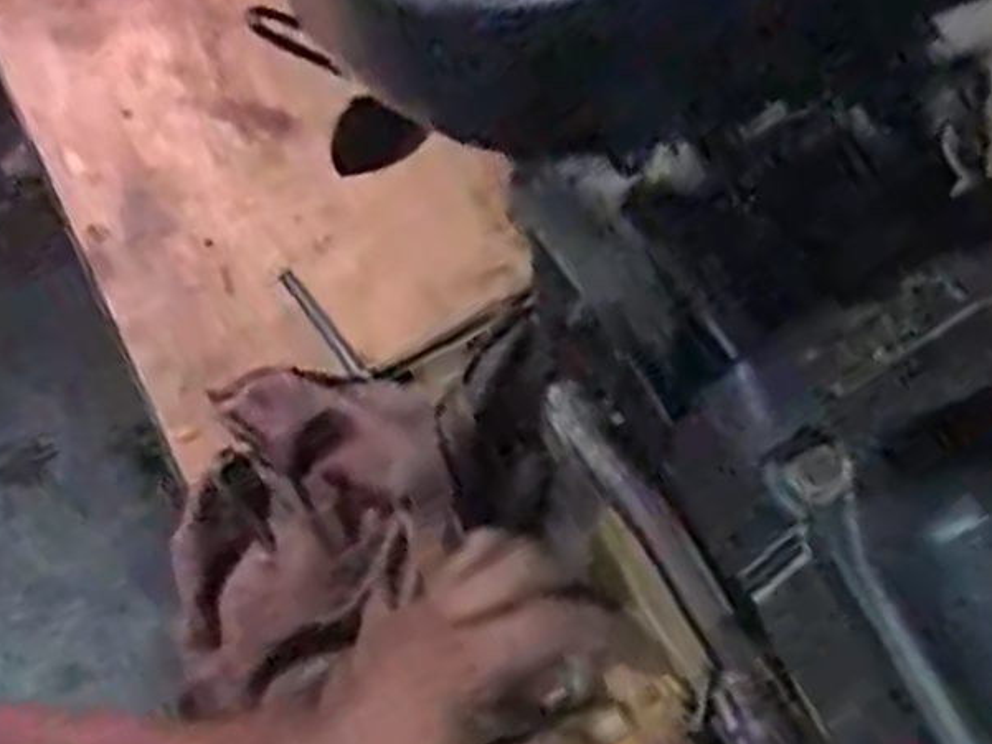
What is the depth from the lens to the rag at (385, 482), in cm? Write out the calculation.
Edges: (528, 300), (192, 714)
Actual size parallel to the image plane ≈ 28.2 cm
Apparent size = √((528 − 192)² + (714 − 300)²) = 533 px
Focal length ≈ 1220 px
Distance from the camera = focal length × actual size / apparent size = 1220 × 28.2 / 533 = 64.5 cm
